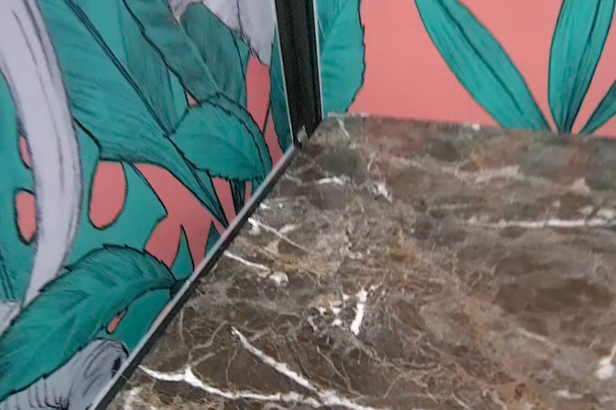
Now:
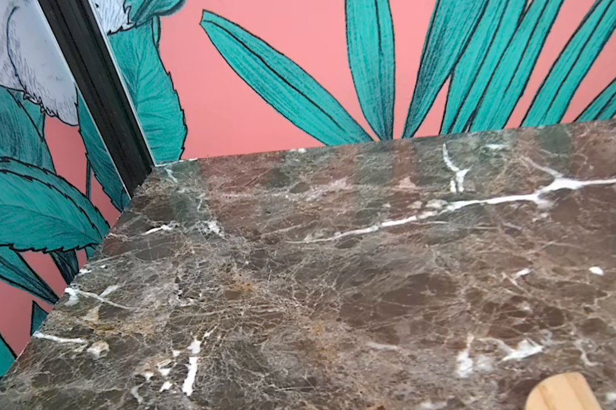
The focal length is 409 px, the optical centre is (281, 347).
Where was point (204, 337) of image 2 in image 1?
[370, 289]
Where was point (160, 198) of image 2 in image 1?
[332, 149]
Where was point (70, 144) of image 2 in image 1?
[261, 82]
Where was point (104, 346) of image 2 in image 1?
[284, 277]
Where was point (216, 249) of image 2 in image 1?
[384, 212]
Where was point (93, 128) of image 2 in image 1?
[280, 68]
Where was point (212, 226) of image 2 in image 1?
[381, 188]
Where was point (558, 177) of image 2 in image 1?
out of view
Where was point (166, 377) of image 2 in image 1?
[337, 315]
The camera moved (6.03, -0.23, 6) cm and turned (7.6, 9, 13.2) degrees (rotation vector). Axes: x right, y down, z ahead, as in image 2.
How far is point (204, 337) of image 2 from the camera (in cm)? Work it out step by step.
Match in image 1: (370, 289)
Lens distortion: small
With the camera's turn undone = (370, 289) rotated by (-7.6, -9, -13.2) degrees = (295, 333)
Shift in x = 295 - 204 = 91 px
Pixels from centre = 295 - 281 = 14 px
Depth = (focal length × move right - pixels from centre × move ahead) / shift = (409 × 6.03 - 14 × 6) / 91 = (2466.27 - 84) / 91 = 2382.27 / 91 = 26.2 cm
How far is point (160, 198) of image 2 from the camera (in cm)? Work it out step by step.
Match in image 1: (332, 149)
Lens distortion: small, but non-square pixels can throw off triangulation
Depth by eye ≈ 38.4 cm
